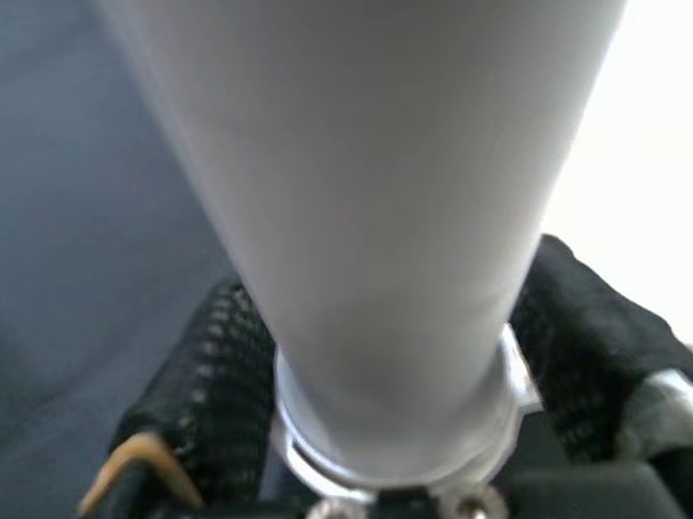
| pixel (56, 346) distance from the tube at (383, 218) | 138 millimetres |
| the tube at (383, 218) distance to camera | 53 millimetres |
| camera range to pixel (80, 351) | 145 millimetres |
